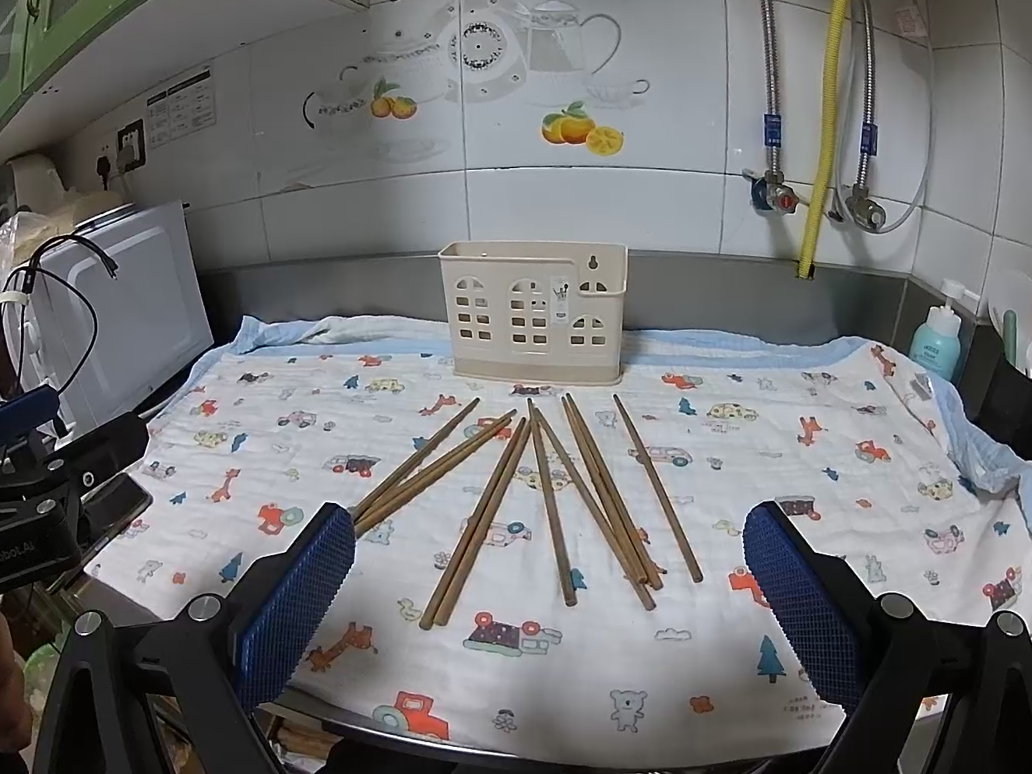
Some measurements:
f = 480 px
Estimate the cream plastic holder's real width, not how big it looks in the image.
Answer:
It measures about 189 millimeters.
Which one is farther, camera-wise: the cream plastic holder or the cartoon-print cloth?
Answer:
That would be the cream plastic holder.
